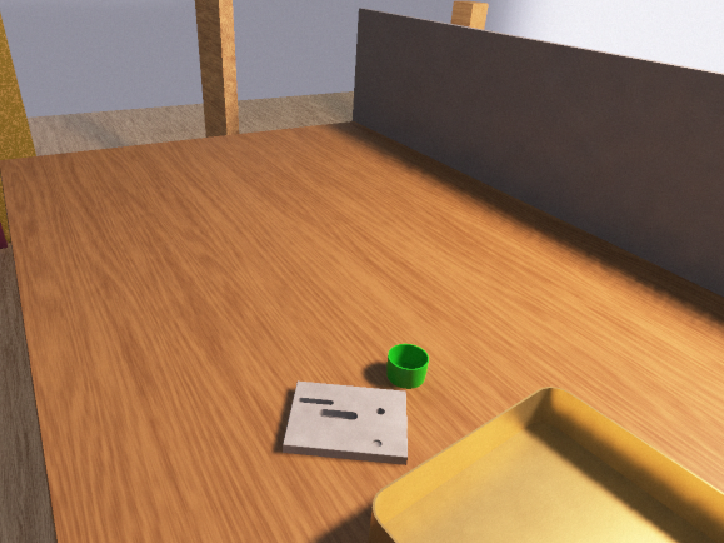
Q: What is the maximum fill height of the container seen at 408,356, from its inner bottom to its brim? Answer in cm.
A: 3.2
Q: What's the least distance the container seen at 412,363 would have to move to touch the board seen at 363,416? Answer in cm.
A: 1.9
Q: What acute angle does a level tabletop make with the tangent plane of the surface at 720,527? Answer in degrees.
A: 90
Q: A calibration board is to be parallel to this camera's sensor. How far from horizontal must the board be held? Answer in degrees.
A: 60
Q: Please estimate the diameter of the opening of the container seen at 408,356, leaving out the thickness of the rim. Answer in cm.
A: 5.4
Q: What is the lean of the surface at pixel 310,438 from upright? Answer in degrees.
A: 90
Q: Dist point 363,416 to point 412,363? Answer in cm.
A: 14.1
